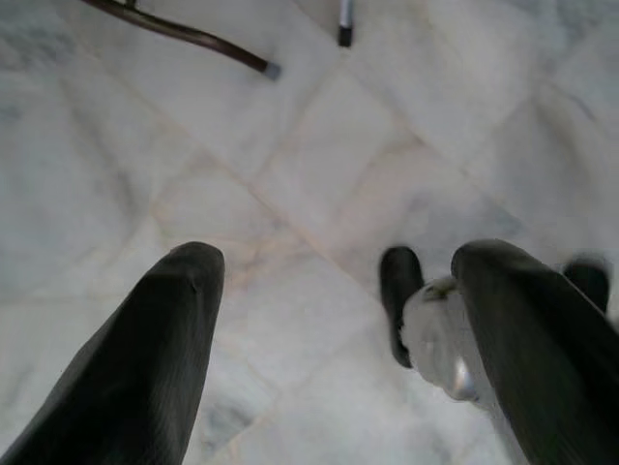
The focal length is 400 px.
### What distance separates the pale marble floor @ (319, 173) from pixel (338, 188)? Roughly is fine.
~4 cm

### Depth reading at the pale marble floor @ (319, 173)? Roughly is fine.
~67 cm

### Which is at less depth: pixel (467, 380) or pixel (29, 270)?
Pixel (467, 380)

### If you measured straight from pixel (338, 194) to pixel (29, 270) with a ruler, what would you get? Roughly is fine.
~63 cm

